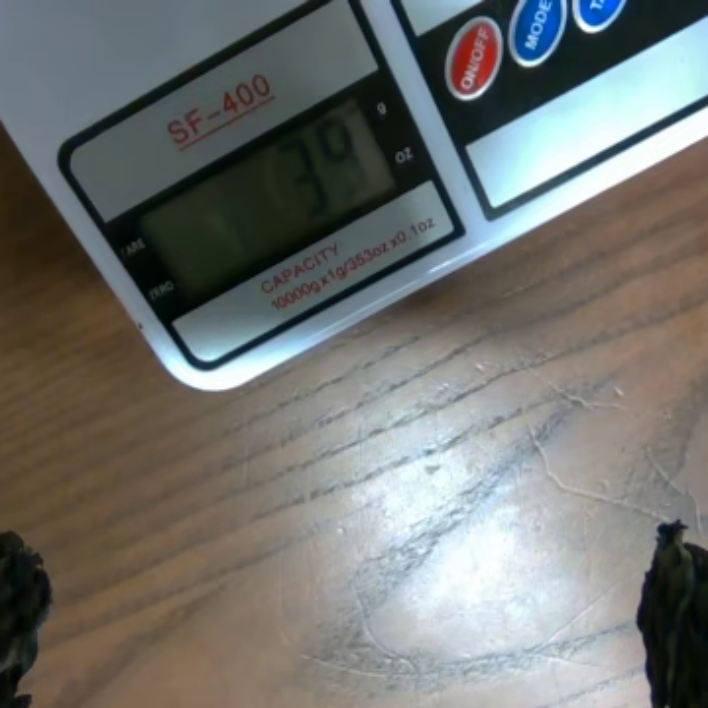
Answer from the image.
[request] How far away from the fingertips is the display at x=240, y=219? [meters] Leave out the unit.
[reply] 0.077
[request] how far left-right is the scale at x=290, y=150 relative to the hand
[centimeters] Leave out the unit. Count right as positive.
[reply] -1.1
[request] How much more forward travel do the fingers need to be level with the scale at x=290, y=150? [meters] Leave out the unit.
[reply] 0.066
